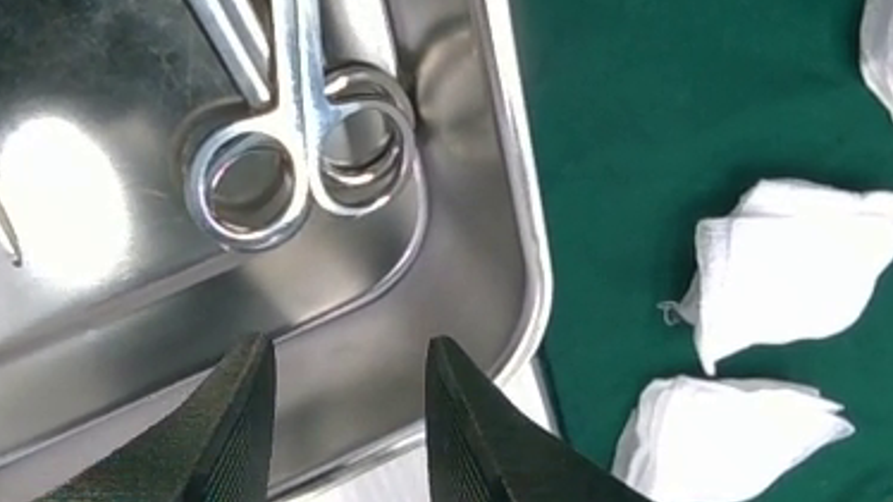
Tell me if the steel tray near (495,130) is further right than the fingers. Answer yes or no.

Yes

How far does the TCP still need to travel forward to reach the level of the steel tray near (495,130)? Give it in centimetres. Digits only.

5

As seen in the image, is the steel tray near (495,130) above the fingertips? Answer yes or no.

Yes

